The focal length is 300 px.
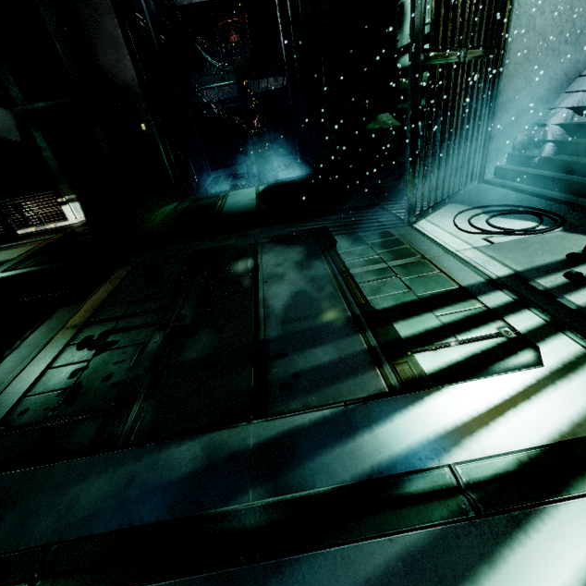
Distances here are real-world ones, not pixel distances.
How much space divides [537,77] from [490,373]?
4281 millimetres

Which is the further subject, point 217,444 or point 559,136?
point 559,136

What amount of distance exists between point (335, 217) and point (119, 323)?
2846mm

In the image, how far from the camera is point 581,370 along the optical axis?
1421 mm

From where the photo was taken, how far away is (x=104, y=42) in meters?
5.66

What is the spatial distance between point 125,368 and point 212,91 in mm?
9998

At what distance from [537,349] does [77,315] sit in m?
3.54

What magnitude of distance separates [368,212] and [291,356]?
2809 mm

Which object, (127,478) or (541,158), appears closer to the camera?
(127,478)

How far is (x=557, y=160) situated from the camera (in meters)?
3.40

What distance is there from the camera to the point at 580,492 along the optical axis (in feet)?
3.34

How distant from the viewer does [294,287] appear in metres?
2.53

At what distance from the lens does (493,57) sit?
3.52 meters

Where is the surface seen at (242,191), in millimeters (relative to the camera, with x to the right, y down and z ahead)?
(-1120, -2261, 6605)

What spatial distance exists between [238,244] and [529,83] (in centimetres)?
413

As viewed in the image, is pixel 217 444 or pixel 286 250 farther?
pixel 286 250

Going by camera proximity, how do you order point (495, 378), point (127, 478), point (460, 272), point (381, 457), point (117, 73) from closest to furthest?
1. point (381, 457)
2. point (127, 478)
3. point (495, 378)
4. point (460, 272)
5. point (117, 73)

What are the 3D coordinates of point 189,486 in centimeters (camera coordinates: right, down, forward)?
(-44, 82, 125)

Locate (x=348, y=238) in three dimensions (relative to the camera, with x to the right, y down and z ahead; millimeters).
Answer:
(628, -617, 3316)

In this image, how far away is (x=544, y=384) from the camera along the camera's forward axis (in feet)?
4.56

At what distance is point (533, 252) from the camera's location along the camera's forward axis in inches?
94.7

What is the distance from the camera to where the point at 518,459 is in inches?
44.7

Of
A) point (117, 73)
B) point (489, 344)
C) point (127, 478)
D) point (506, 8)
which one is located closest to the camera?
point (127, 478)
